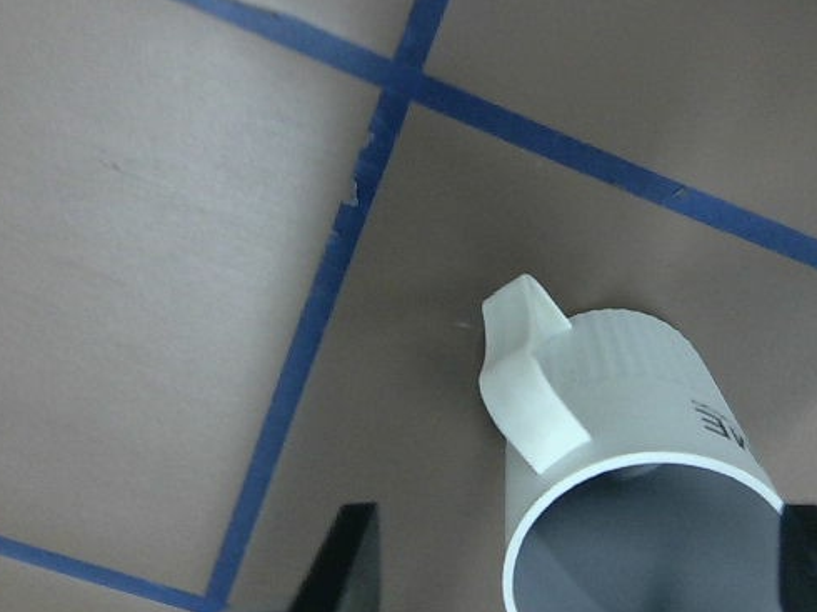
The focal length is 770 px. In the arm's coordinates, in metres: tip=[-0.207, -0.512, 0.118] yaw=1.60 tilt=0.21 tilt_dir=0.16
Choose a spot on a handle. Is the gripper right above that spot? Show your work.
Handle: pixel (537, 424)
Where the gripper would land: (557, 421)
Gap right in the picture ~ -0.005 m
Gap up in the picture ~ -0.001 m
Picture right, in the arm's axes = (cos(yaw), sin(yaw)) = (cos(1.60), sin(1.60)) = (-0.029, 1.000)
Picture up, in the arm's axes = (-sin(yaw), cos(yaw)) = (-1.000, -0.029)
Move = gap right * picture right + gap up * picture up = -0.005 * (-0.029, 1.000) + (-0.001) * (-1.000, -0.029) = (0.001, -0.005) m
Target = tip + move = (-0.207, -0.512) + (0.001, -0.005) = (-0.206, -0.517) m
Length of the move = sqrt(0.001**2 + (-0.005)**2) = 0.005 m
Lined up (within 0.02 m)? 0.005 < 0.02, so yes
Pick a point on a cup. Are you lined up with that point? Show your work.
Cup: pixel (646, 507)
Where the gripper would land: (557, 421)
Gap right in the picture ~ 0.038 m
Gap up in the picture ~ -0.076 m
Picture right, in the arm's axes = (cos(yaw), sin(yaw)) = (cos(1.60), sin(1.60)) = (-0.029, 1.000)
Picture up, in the arm's axes = (-sin(yaw), cos(yaw)) = (-1.000, -0.029)
Move = gap right * picture right + gap up * picture up = 0.038 * (-0.029, 1.000) + (-0.076) * (-1.000, -0.029) = (0.075, 0.040) m
Target = tip + move = (-0.207, -0.512) + (0.075, 0.040) = (-0.132, -0.472) m
Length of the move = sqrt(0.075**2 + 0.040**2) = 0.085 m
Lined up (within 0.02 m)? 0.085 >= 0.02, so no
